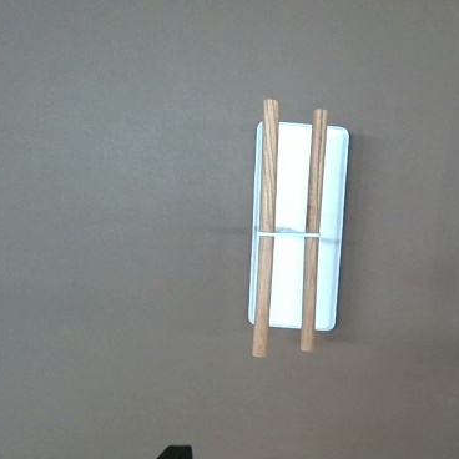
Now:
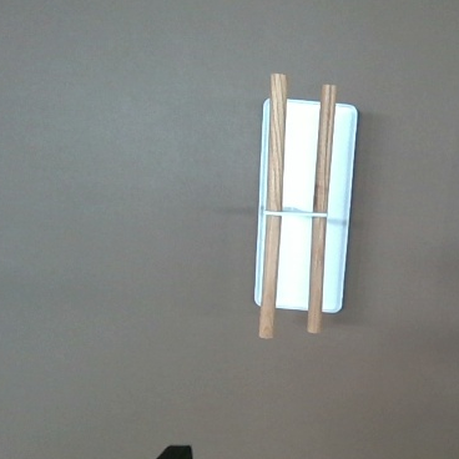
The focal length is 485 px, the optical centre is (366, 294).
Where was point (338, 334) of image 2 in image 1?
[332, 352]
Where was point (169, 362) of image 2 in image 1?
[163, 381]
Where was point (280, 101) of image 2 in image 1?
[272, 125]
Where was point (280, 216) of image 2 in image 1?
[272, 237]
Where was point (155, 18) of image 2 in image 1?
[151, 44]
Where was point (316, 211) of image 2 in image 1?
[308, 231]
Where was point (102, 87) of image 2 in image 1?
[100, 112]
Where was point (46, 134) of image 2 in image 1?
[44, 156]
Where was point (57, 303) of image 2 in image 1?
[53, 323]
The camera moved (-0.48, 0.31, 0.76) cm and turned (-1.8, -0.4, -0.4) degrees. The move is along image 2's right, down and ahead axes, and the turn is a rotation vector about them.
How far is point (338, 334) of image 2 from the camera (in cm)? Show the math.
Match in image 1: (332, 352)
Lens distortion: small
Without the rotation = (332, 352) rotated by (1.8, 0.4, 0.4) degrees = (335, 336)
Disparity in x = 335 - 338 = -3 px, too small to triangulate
Depth: about 59.8 cm
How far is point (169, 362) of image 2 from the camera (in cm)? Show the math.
Match in image 1: (163, 381)
Lens distortion: small
Without the rotation = (163, 381) rotated by (1.8, 0.4, 0.4) degrees = (167, 364)
Disparity in x = 167 - 169 = -2 px, too small to triangulate
Depth: about 60.0 cm
